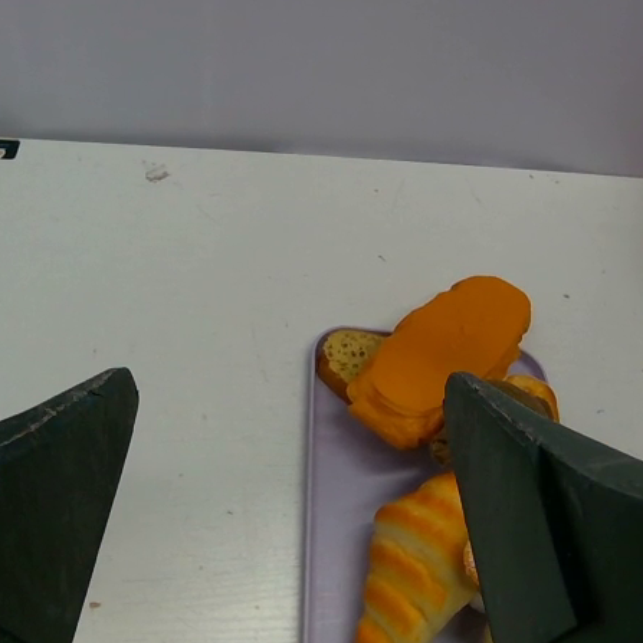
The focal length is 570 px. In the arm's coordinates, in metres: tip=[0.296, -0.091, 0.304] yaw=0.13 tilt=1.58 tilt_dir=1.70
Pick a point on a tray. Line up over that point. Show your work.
Tray: at (357, 473)
Where the gripper would land: (224, 623)
Error right in the image ≈ 0.094 m
Error up in the image ≈ 0.110 m
Image right, in the arm's axes = (cos(yaw), sin(yaw)) = (cos(0.13), sin(0.13)) = (0.992, 0.130)
Image up, in the arm's axes = (-sin(yaw), cos(yaw)) = (-0.130, 0.992)
Move = error right · image right + error up · image up = 0.094 · (0.992, 0.130) + 0.110 · (-0.130, 0.992) = (0.079, 0.121) m
New position = tip + move = (0.296, -0.091) + (0.079, 0.121) = (0.375, 0.030) m
Distance to move = √(0.079² + 0.121²) = 0.145 m
Lined up before the move (within 0.02 m)? 0.145 ≥ 0.02, so no
